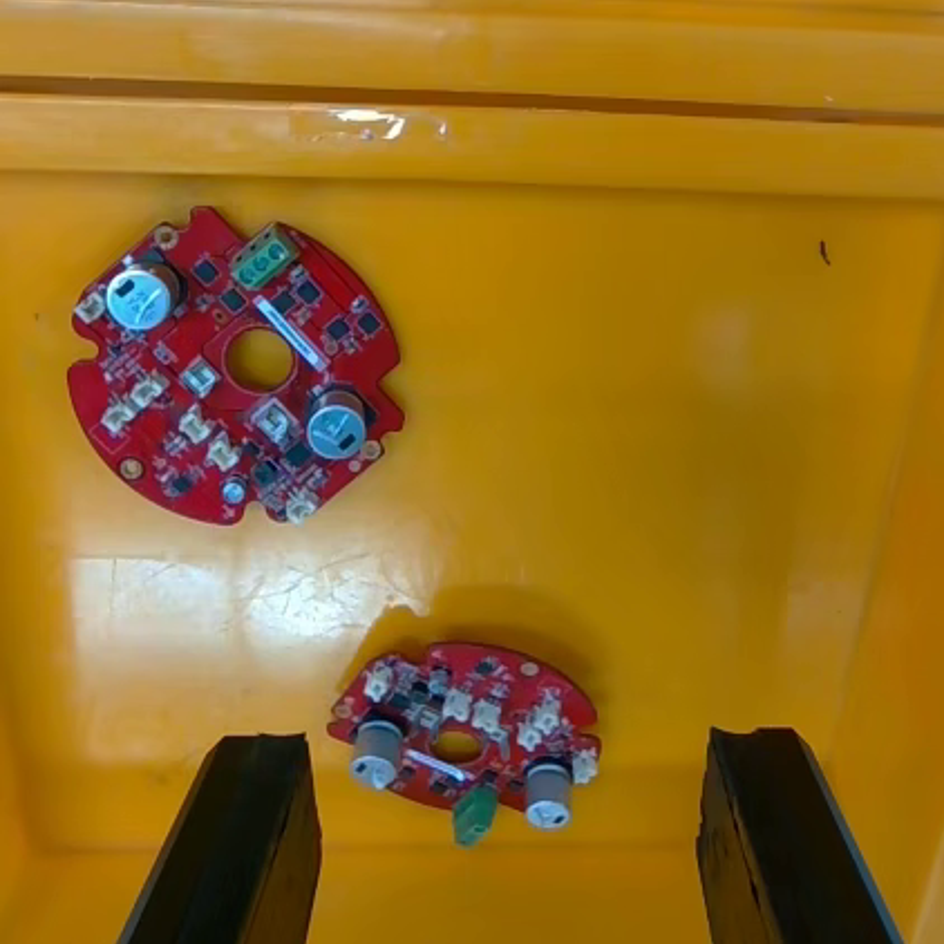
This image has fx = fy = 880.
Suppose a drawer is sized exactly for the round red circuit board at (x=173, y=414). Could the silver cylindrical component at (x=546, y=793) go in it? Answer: yes
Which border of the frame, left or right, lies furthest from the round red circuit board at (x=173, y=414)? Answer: right
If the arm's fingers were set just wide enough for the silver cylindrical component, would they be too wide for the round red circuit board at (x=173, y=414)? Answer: no
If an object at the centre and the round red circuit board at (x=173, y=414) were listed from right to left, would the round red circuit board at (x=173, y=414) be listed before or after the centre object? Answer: after
